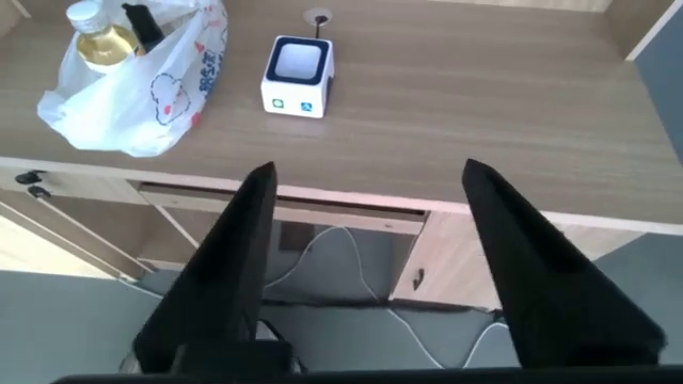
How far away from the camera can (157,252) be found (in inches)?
42.13

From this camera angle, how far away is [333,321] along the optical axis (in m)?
1.057

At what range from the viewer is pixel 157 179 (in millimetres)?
517

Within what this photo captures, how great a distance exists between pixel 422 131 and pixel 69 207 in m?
0.795

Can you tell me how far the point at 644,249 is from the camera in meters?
1.259

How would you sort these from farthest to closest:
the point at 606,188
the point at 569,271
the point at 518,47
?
the point at 518,47, the point at 606,188, the point at 569,271

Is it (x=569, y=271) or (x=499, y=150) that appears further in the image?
(x=499, y=150)

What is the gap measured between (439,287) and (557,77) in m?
0.538

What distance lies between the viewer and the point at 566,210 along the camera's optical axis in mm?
477

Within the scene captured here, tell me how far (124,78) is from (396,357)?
37.49 inches

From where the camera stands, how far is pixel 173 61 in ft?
1.515

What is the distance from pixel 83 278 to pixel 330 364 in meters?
0.861

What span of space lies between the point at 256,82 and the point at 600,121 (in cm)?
56.9

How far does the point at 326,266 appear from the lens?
1148mm

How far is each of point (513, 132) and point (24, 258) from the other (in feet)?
4.289

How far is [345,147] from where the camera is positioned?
0.525 meters

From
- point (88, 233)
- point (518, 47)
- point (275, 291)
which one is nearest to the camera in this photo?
point (518, 47)

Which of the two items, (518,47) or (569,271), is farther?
(518,47)

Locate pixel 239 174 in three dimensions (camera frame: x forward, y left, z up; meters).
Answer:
(0.499, 0.145, 0.024)

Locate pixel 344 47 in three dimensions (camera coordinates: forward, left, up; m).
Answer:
(0.646, -0.006, 0.266)

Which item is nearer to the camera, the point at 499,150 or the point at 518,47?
the point at 499,150

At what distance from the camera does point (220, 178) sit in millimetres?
495

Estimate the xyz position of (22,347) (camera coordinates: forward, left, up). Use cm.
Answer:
(104.5, 95.9, -47.2)
